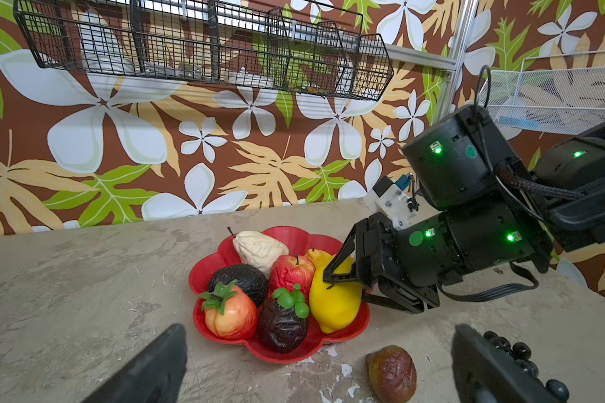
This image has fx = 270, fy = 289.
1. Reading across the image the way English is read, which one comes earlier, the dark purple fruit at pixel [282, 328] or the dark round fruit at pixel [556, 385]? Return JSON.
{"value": "the dark purple fruit"}
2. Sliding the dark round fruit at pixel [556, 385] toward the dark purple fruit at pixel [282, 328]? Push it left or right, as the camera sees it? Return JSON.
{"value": "left"}
